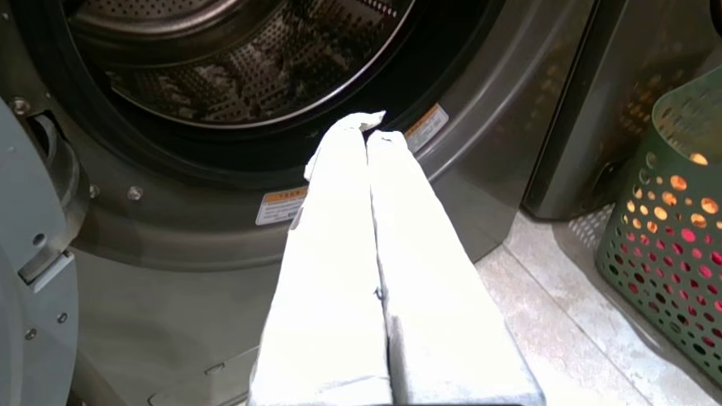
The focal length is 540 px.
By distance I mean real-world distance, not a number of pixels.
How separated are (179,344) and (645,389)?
63.9 cm

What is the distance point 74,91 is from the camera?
1.103ft

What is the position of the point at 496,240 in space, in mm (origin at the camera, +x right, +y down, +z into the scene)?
(219, 59, 909)

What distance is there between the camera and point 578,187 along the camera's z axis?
0.902m

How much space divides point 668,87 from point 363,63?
44.6 centimetres

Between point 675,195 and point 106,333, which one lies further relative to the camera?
point 675,195

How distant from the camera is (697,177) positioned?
644mm

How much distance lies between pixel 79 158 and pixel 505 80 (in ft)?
1.452

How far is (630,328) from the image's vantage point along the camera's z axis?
2.797ft

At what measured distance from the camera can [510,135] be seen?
2.216ft

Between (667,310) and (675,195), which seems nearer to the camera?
(675,195)

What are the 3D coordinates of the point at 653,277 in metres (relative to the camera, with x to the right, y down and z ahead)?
(0.401, 0.101, 0.783)

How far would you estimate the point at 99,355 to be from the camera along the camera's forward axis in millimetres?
557

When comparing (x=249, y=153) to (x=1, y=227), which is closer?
(x=1, y=227)

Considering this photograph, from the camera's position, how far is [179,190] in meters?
0.460

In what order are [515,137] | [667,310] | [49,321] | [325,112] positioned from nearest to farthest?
[49,321], [325,112], [515,137], [667,310]

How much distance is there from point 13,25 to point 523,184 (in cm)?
68.1

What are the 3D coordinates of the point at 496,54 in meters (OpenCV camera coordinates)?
(0.146, -0.164, 0.594)

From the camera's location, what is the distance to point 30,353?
326 mm

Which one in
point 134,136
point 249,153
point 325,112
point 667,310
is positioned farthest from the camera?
point 667,310

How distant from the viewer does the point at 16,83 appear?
309 mm

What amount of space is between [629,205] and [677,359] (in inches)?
9.45

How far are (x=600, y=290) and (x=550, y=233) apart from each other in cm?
12.2
